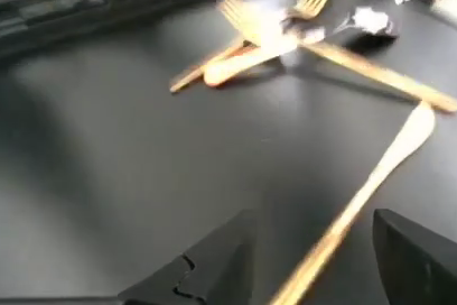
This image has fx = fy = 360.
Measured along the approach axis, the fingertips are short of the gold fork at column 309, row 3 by 27 centimeters.
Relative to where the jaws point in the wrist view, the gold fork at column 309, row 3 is 8 centimeters up.
